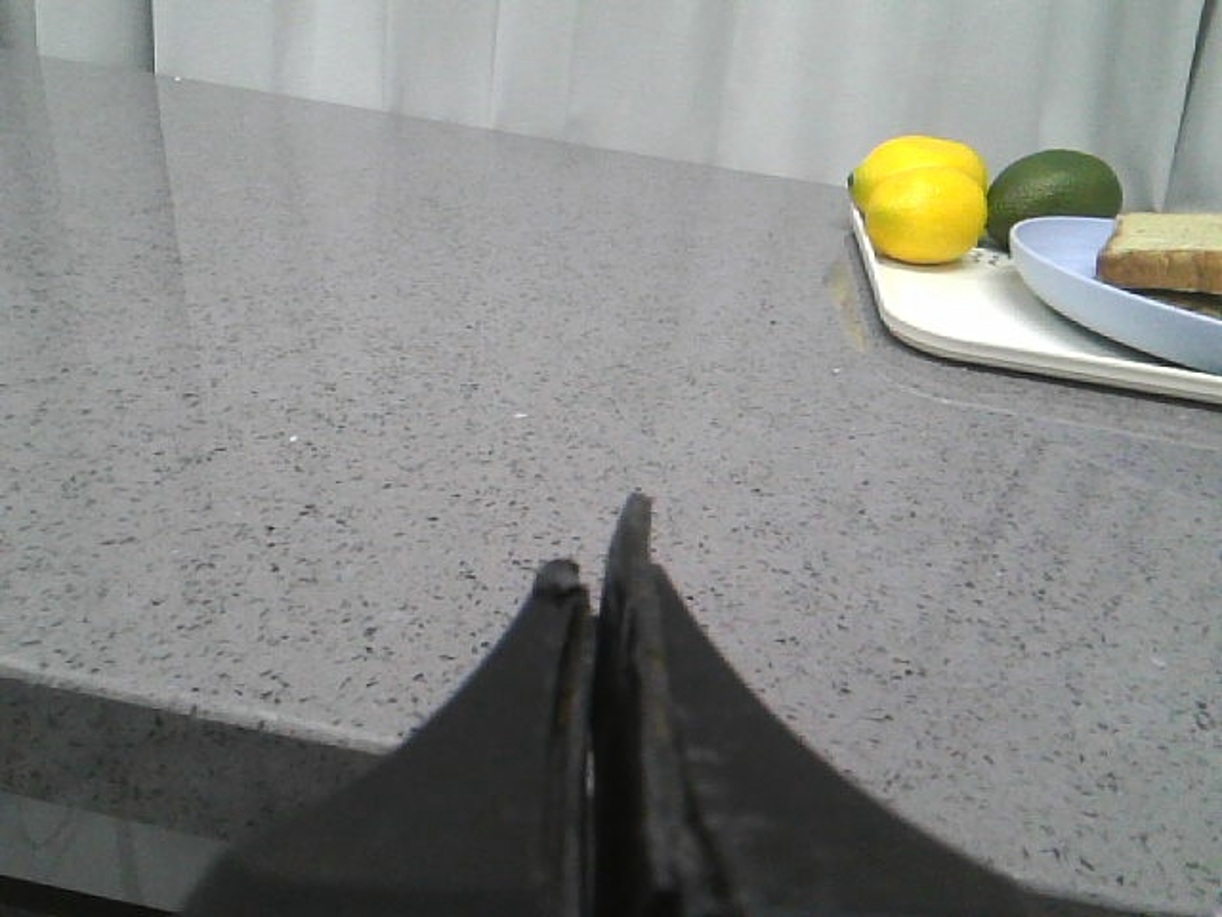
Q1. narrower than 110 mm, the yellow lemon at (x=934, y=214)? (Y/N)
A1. Y.

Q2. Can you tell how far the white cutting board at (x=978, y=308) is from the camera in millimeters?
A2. Roughly 495 mm.

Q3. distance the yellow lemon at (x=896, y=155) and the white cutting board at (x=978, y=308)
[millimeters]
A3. Roughly 138 mm.

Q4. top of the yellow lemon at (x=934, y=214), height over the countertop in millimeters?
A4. Its top is 50 mm up.

